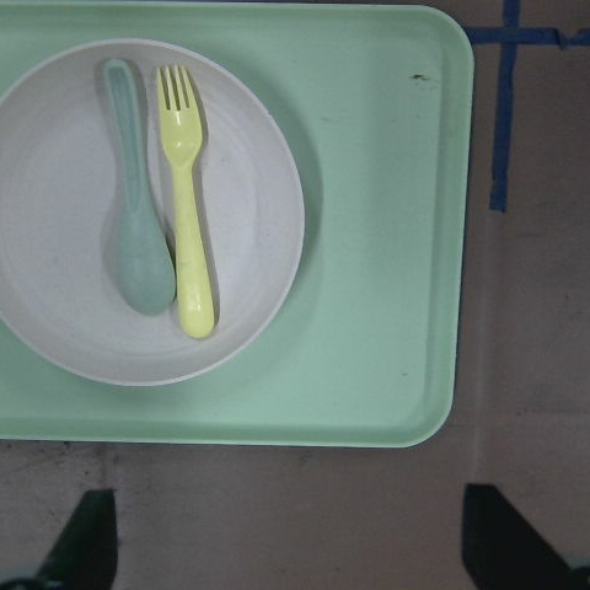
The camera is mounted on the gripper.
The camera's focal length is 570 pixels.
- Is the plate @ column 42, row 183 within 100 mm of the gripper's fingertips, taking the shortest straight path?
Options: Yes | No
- No
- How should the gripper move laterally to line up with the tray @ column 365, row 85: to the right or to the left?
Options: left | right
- right
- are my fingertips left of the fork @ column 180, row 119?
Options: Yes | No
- No
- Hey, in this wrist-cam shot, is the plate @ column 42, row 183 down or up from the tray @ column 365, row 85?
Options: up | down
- down
